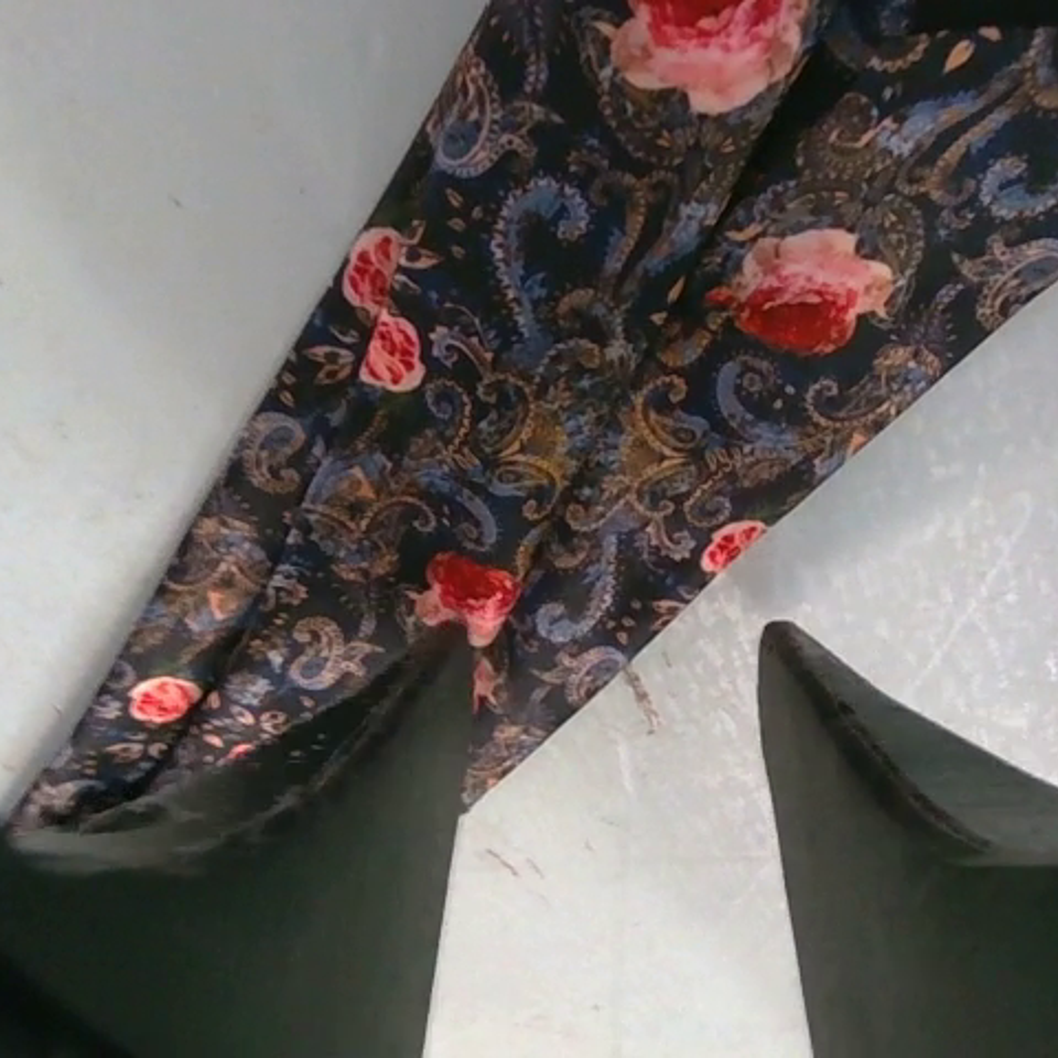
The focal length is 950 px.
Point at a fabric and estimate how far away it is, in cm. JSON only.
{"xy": [735, 199], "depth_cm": 10.9}
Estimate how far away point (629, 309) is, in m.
0.12
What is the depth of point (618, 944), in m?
0.21
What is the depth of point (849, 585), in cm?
15.3
